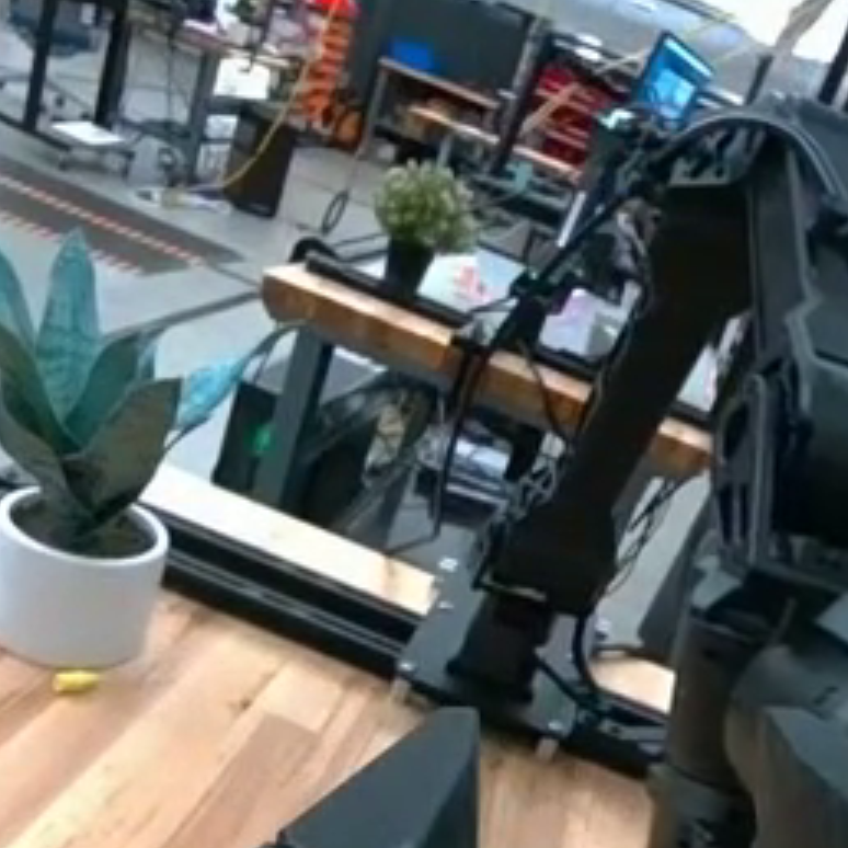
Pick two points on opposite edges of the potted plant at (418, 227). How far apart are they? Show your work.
Physical size ≈ 16.1 cm
Endpoints: (385, 233), (470, 220)
Size in pixels = √((470 − 385)² + (233 − 220)²) = 86 px
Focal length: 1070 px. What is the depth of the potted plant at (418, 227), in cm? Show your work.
Depth = focal length × physical size / size in pixels = 1070 × 16.1 / 86 = 200.3 cm
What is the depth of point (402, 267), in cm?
197.6
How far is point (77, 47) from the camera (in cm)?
524.9
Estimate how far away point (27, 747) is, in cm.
57.7
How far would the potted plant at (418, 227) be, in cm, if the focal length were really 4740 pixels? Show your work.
Depth = focal length × physical size / size in pixels = 4740 × 16.1 / 86 = 887.4 cm
